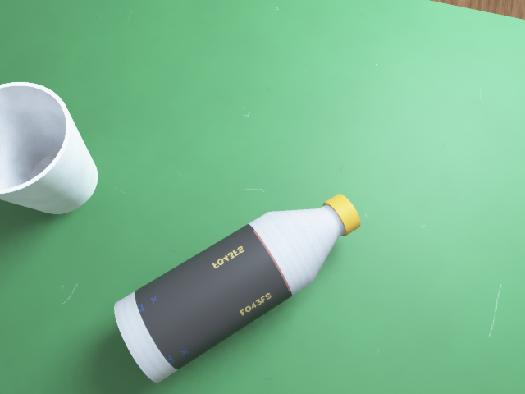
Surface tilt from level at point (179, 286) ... 22°
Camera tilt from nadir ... 20°
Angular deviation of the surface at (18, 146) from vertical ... 9°
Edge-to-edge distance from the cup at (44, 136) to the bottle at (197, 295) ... 4 inches
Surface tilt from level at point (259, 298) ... 46°
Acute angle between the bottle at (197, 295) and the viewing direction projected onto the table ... 59°
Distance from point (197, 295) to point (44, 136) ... 8 inches
